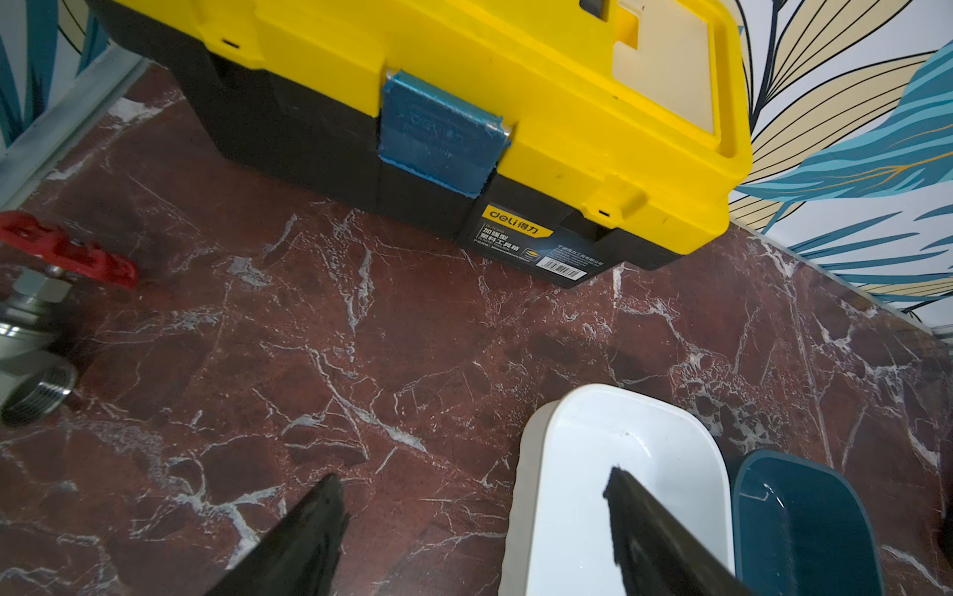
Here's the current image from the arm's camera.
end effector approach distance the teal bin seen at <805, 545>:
0.129m
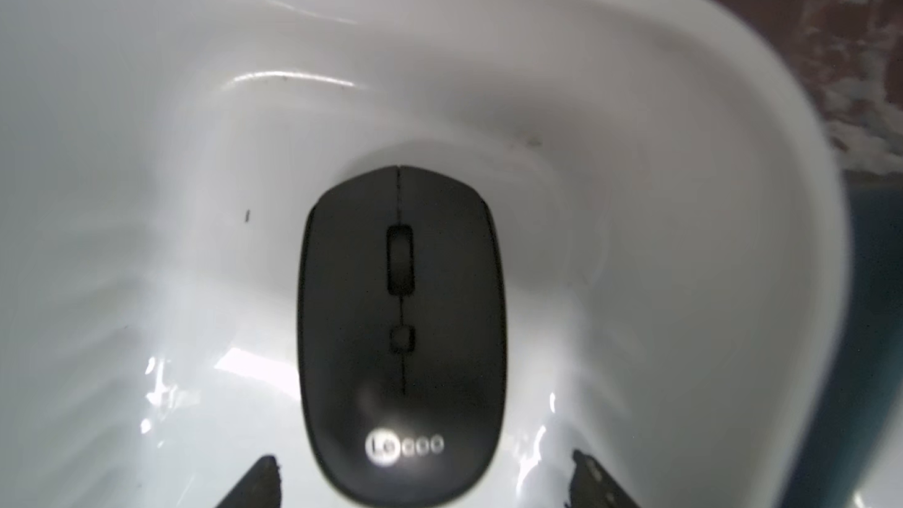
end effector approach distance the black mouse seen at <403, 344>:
0.018m
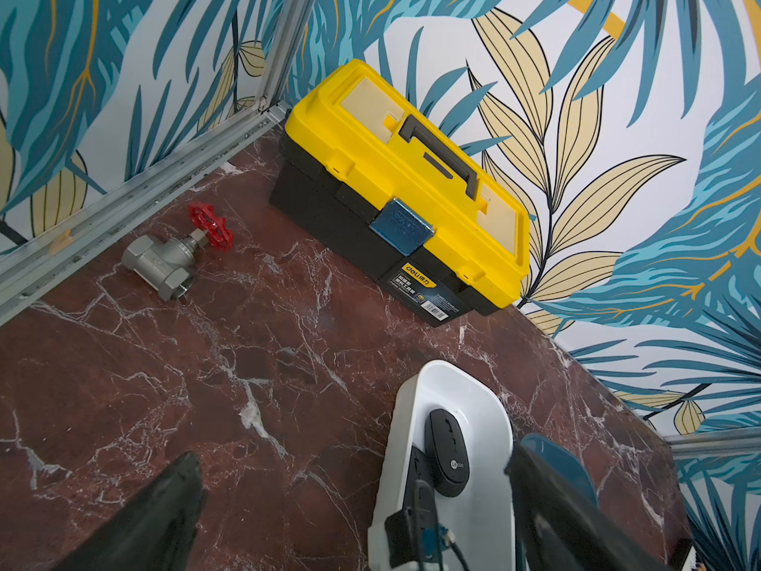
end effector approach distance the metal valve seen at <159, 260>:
0.246m
